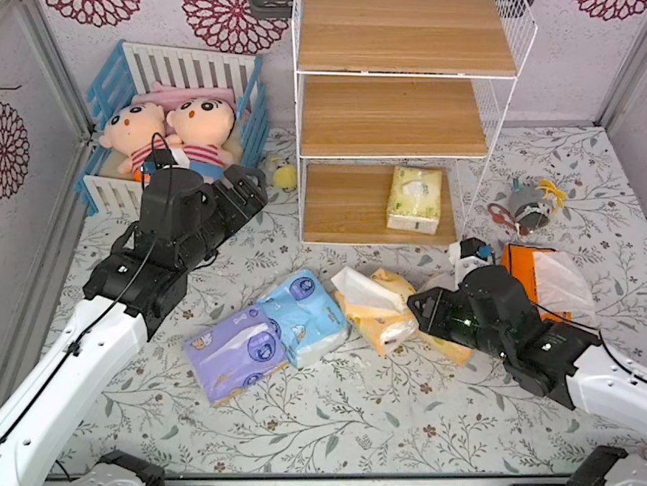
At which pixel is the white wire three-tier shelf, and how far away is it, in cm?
(406, 60), 74.0 cm
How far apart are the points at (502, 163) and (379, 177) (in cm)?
28.0
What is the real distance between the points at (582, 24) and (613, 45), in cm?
9.2
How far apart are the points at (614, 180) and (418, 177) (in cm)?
43.0
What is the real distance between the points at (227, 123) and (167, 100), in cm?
20.1
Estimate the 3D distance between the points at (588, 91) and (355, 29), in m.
0.684
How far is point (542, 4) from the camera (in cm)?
106.5
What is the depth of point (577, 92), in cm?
123.8
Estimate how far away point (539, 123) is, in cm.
125.4
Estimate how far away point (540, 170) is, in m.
1.166
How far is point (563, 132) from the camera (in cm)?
123.3
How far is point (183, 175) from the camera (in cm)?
60.5
